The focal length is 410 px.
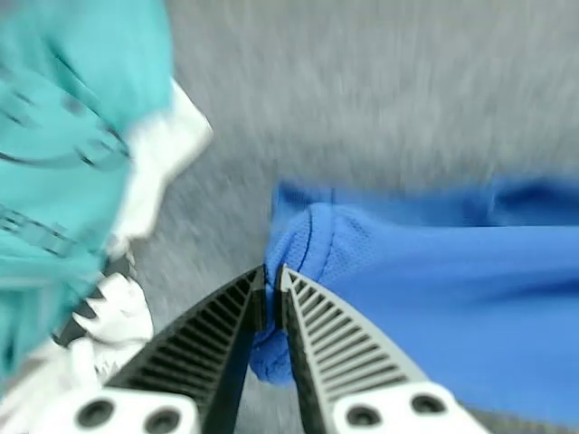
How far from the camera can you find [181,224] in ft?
0.98

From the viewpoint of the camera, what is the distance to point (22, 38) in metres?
0.29

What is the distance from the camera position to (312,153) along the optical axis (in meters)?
0.31

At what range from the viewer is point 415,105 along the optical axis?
31.1cm

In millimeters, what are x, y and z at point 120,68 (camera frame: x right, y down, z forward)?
(-116, -105, 296)

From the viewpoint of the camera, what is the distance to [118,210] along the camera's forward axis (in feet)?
0.90

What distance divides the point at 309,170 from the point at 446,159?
10.3 centimetres

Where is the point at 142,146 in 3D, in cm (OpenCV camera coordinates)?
(-9.9, -4.8, 29.2)

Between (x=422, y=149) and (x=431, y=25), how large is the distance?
9.5 centimetres

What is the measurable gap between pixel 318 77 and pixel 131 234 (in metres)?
0.18

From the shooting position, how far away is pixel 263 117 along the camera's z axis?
30.8cm

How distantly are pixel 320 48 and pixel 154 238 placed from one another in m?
0.19

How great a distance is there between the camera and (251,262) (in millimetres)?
297

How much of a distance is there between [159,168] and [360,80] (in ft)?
0.53

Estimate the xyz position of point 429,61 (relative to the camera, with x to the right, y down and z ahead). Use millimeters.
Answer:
(111, -116, 312)

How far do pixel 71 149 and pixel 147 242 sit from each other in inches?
3.18

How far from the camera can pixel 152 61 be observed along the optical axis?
0.30 meters

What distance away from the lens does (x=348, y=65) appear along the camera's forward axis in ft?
1.02
